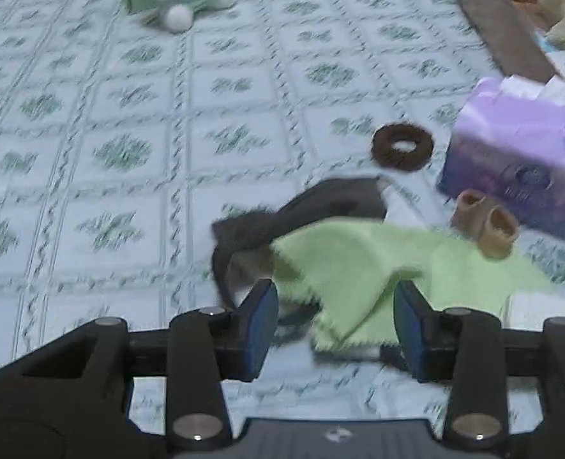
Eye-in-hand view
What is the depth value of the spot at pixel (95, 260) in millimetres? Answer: 309
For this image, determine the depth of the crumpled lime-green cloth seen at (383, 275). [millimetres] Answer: 249
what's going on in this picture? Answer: a gripper with two dark fingers is over a pale patterned cover with cloths, a brown ring, a tissue pack and a few other small things scattered on it.
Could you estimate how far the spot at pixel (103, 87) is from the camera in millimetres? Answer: 449
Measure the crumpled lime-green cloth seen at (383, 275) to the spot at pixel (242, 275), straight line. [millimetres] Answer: 77
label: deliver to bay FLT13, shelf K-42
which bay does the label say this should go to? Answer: bay FLT13
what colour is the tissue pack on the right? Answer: it's purple.
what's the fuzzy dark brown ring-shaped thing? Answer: it looks like a hair scrunchie or a fuzzy hair tie.
